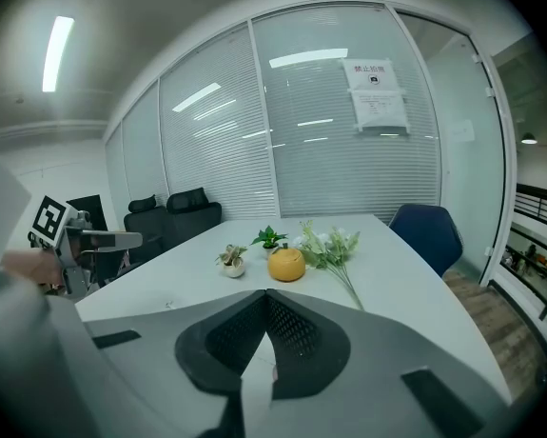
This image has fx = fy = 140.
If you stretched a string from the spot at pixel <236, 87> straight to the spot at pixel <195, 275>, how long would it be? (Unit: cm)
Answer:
Straight line: 117.6 centimetres.
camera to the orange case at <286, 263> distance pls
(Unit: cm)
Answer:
It's 33.5 centimetres away.
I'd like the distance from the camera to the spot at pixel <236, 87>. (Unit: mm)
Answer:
The spot at pixel <236, 87> sits about 781 millimetres away.
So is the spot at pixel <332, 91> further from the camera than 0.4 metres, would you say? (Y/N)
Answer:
Y.
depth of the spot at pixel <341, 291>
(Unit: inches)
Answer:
The depth is 11.2 inches.
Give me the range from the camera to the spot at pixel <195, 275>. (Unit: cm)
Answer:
Depth: 40.1 centimetres.
